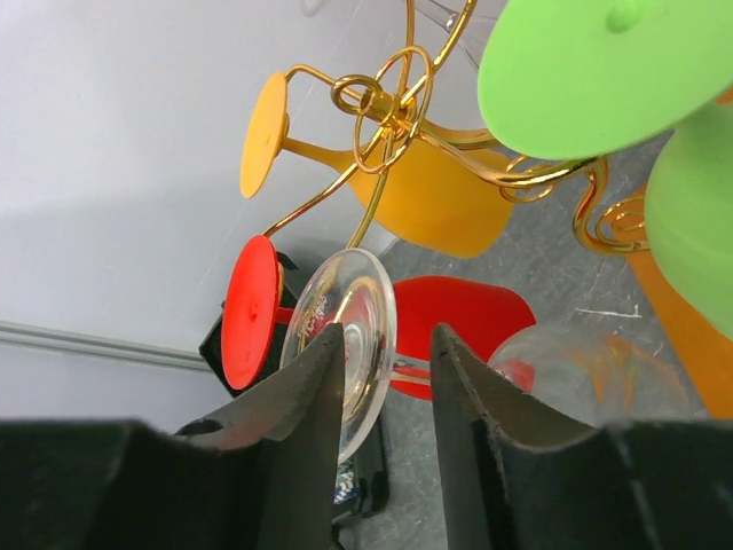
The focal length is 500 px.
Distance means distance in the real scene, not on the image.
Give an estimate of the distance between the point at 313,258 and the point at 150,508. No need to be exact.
roughly 844 millimeters
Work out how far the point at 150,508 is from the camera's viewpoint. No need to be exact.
roughly 35 millimeters
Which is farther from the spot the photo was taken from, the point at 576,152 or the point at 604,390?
the point at 604,390
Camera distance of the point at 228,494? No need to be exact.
roughly 49 millimeters
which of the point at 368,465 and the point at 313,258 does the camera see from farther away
the point at 313,258
